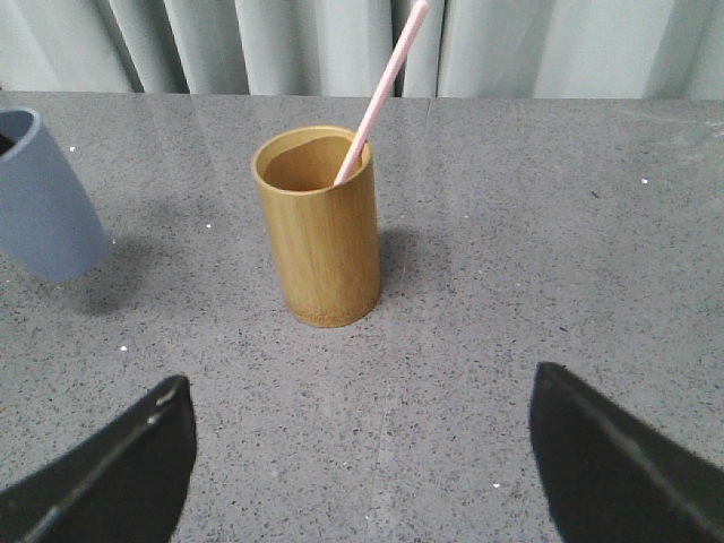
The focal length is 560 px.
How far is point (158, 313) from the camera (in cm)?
44.9
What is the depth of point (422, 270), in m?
0.464
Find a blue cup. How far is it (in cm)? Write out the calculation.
Pixel: (51, 231)
Endpoints: (53, 139), (53, 281)
Apparent span = 281 - 139 = 142 px
Physical span ≈ 10.0 cm
Depth = focal length * physical span / apparent span = 560 * 10.0 / 142 = 39.4 cm
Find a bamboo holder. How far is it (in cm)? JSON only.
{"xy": [320, 223], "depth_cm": 34.7}
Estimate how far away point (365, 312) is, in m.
0.427
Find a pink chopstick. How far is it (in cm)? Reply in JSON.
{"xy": [360, 135], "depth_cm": 36.8}
